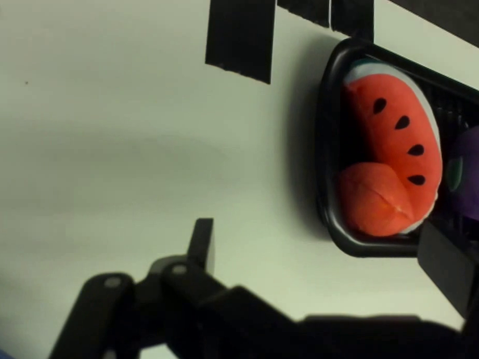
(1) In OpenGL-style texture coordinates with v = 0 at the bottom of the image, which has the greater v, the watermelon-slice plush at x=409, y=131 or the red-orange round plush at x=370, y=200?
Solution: The watermelon-slice plush.
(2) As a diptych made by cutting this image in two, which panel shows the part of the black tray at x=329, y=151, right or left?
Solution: Right.
